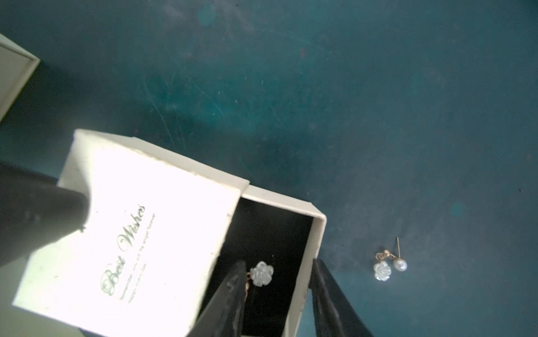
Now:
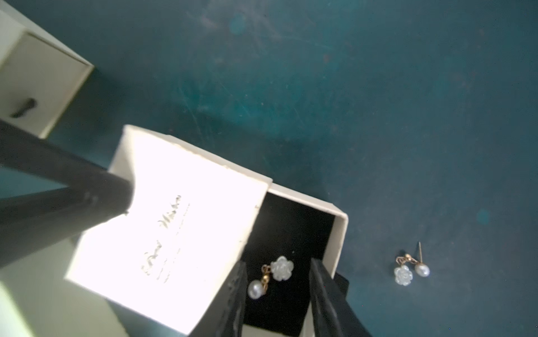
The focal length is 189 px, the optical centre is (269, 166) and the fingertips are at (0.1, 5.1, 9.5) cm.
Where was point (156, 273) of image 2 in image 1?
[119, 292]
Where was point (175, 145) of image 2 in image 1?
[135, 151]
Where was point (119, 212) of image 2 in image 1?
[72, 229]
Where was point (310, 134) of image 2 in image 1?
[287, 132]
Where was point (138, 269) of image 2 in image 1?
[99, 290]
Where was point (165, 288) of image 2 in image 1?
[132, 308]
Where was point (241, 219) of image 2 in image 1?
[212, 230]
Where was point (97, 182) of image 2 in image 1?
[39, 199]
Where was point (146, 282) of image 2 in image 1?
[109, 303]
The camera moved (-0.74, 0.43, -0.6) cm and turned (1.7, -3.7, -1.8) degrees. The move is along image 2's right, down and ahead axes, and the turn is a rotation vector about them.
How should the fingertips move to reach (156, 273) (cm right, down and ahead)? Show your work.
In image 1: (119, 292)
Lens distortion: small
Without the rotation = (119, 292) rotated by (-1.7, 3.7, 1.8) degrees = (132, 289)
Disparity in x = 132 − 156 = -24 px
Pixels from centre = 132 − 269 = -137 px
Depth = (focal length × move right − pixels from centre × move ahead) / disparity = (189 × (-0.74) − (-137) × (-0.6)) / (-24) = (-139.86 − 82.2) / (-24) = -222.06 / (-24) = 9.3 cm
Right of the camera ≈ -5.6 cm
Down from the camera ≈ 4.9 cm
From the fingertips = (right, down, depth) − fingertips = (-5.6, 4.9, 9.3) − (0.1, 5.1, 9.5) = (-5.7, -0.2, -0.2) cm
Between the fingers? no
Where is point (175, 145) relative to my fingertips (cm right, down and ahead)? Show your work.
In image 1: (135, 151)
Lens distortion: small
Without the rotation = (135, 151) rotated by (-1.7, 3.7, 1.8) degrees = (153, 153)
Disparity in x = 153 − 175 = -22 px
Pixels from centre = 153 − 269 = -116 px
Depth = (focal length × move right − pixels from centre × move ahead) / disparity = (189 × (-0.74) − (-116) × (-0.6)) / (-22) = (-139.86 − 69.6) / (-22) = -209.46 / (-22) = 9.5 cm
Right of the camera = (x − centre x) × depth / focal length = (175 − 269) × 9.5 / 189 = -4.7 cm
Down from the camera = (y − centre y) × depth / focal length = (145 − 166) × 9.5 / 189 = -1.1 cm
From the fingertips = (right, down, depth) − fingertips = (-4.7, -1.1, 9.5) − (0.1, 5.1, 9.5) = (-4.8, -6.2, 0.0) cm
Between the fingers? no
